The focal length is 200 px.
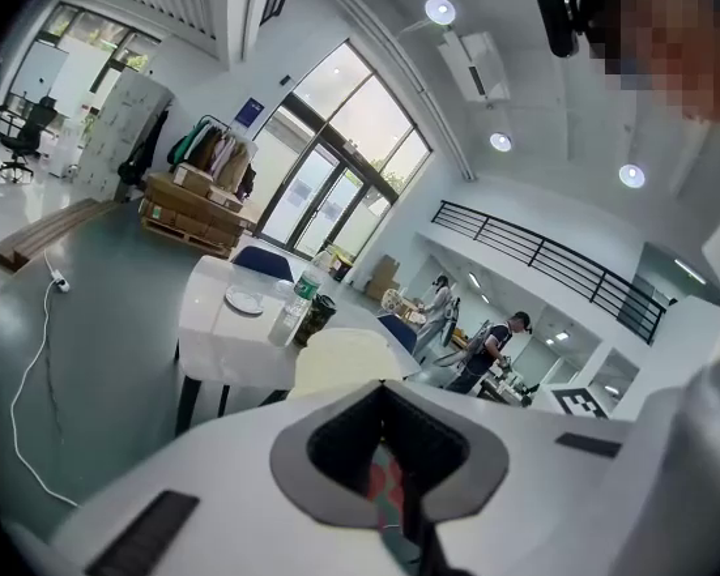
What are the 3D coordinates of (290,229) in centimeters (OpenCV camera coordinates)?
(-155.8, -130.4, 422.5)

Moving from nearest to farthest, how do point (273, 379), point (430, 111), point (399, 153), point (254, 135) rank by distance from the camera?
point (273, 379)
point (254, 135)
point (430, 111)
point (399, 153)

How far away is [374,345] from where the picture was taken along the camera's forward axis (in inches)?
8.33

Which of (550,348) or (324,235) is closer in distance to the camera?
(324,235)

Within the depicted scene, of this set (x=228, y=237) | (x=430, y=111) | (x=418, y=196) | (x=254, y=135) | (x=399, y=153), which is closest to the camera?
(x=228, y=237)

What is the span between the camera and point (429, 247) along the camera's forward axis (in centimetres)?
622.4

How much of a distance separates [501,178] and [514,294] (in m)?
3.508

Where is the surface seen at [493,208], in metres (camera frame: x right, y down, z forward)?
(3.570, -2.172, 4.404)

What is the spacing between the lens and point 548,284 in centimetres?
313.6

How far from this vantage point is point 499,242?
4.029 m

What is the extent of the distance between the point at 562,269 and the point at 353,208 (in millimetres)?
5102

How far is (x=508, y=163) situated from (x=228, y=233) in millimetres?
6918

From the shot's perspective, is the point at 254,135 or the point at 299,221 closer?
the point at 254,135

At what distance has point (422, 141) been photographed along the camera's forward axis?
4564mm

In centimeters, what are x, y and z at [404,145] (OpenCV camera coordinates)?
(111.0, -378.1, 443.2)

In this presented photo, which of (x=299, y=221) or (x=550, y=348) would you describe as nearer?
(x=299, y=221)

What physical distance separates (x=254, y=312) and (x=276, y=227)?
12.880 ft

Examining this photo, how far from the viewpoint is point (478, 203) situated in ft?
15.535

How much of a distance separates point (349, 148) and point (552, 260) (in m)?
5.183

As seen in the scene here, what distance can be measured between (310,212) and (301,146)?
1402mm

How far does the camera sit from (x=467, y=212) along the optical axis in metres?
4.898

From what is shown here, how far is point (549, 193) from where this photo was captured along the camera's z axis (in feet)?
11.302

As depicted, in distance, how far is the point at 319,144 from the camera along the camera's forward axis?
356.8cm
